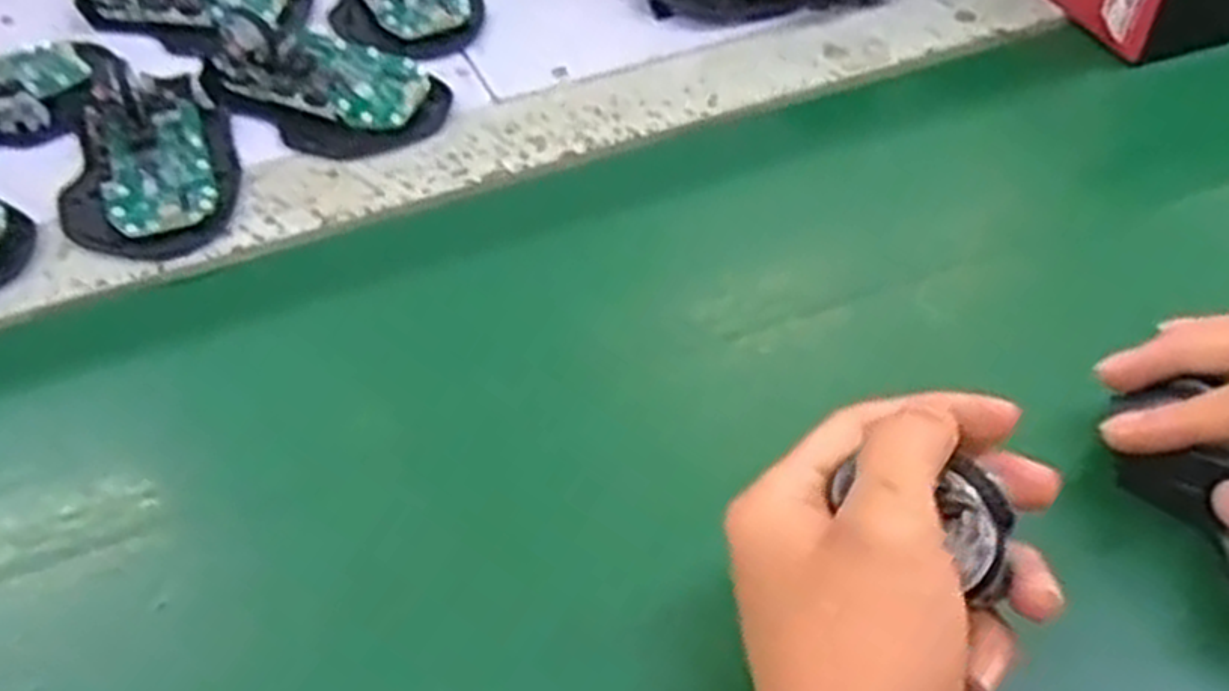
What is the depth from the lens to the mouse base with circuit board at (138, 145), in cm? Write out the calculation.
Edges: (117, 58), (118, 257)
Actual span across the view ≈ 8.5 cm
Span in pixels = sqrt((118 - 117)^2 + (257 - 58)^2) = 199 px
Focal length ≈ 1210 px
Depth = focal length * actual span / span in pixels = 1210 * 8.5 / 199 = 51.7 cm
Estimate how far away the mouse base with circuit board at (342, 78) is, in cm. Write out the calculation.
Edges: (205, 57), (437, 132)
Actual span across the view ≈ 10.9 cm
Span in pixels = sqrt((437 - 205)^2 + (132 - 57)^2) = 244 px
Depth = focal length * actual span / span in pixels = 1210 * 10.9 / 244 = 54.1 cm
